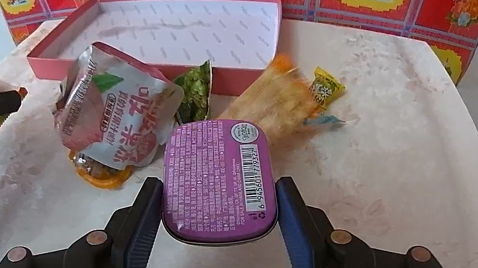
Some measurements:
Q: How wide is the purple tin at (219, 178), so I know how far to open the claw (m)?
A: Just about 0.045 m.
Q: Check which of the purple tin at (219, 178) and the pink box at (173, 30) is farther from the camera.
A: That would be the pink box.
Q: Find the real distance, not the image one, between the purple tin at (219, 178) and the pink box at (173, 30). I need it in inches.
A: ~10.4 in
